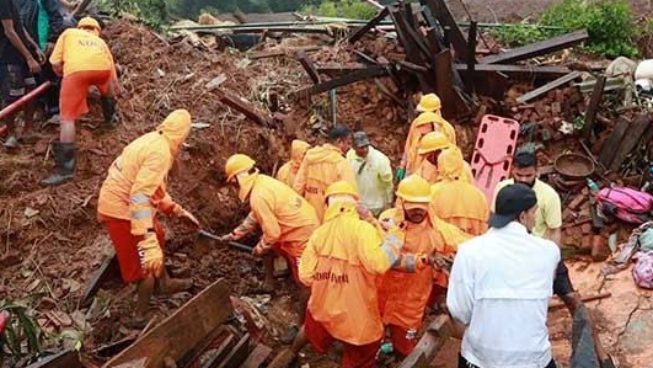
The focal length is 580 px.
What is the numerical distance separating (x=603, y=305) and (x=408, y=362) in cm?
317

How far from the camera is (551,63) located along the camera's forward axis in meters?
9.25

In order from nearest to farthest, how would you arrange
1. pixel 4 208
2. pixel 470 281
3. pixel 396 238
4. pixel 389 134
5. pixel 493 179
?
pixel 470 281, pixel 396 238, pixel 4 208, pixel 493 179, pixel 389 134

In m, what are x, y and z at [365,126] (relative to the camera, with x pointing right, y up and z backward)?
(0.61, 0.90, -8.92)

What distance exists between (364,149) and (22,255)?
11.4 ft

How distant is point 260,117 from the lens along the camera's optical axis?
771cm

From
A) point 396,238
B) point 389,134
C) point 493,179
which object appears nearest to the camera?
point 396,238

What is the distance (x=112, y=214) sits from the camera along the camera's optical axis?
15.8ft

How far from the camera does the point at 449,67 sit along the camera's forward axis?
8.02m

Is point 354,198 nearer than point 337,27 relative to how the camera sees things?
Yes

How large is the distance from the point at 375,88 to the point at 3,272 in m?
5.70

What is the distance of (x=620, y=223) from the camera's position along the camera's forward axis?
6.42 m

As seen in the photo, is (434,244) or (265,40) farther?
(265,40)

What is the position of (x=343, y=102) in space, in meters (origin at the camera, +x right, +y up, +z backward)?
(0.27, 1.27, -9.00)

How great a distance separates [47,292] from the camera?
5119 millimetres

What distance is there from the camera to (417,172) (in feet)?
19.5

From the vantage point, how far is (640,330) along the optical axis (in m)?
5.04

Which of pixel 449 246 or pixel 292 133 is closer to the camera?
pixel 449 246

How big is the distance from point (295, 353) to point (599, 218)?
3.83 metres

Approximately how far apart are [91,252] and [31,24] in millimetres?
2824

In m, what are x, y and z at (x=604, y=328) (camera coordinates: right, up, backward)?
(2.46, -1.27, -5.17)

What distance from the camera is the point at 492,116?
768 cm

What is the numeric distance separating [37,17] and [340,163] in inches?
154
